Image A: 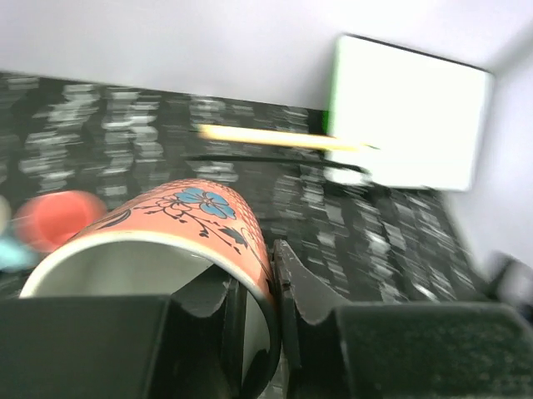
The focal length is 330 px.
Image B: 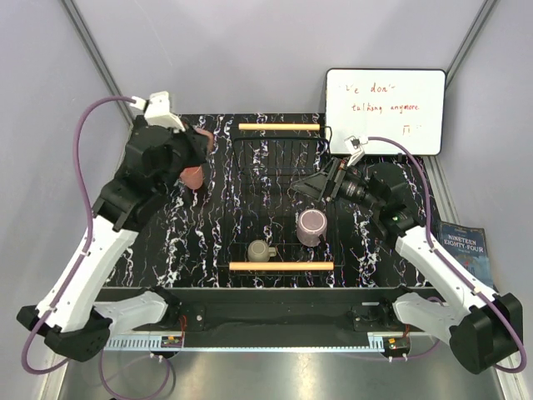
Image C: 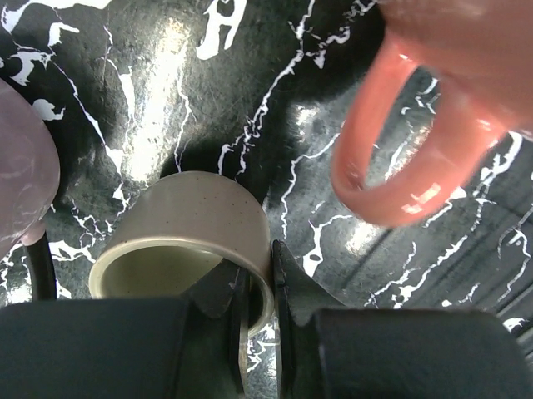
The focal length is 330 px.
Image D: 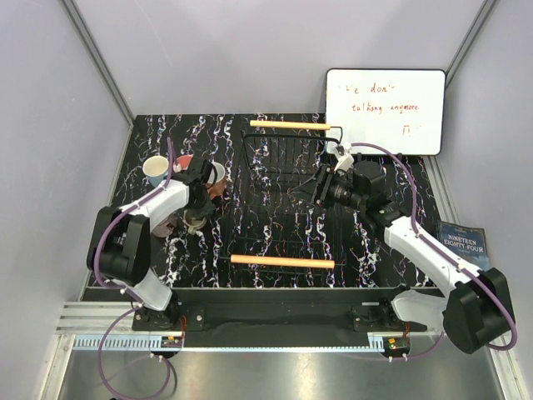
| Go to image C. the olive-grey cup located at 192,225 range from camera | 0.10 m |
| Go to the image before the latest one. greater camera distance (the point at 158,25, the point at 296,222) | the point at 296,222 |
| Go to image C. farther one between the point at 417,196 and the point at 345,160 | the point at 345,160 |
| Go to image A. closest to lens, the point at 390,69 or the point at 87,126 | the point at 87,126 |
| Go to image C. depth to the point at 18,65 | 0.13 m |
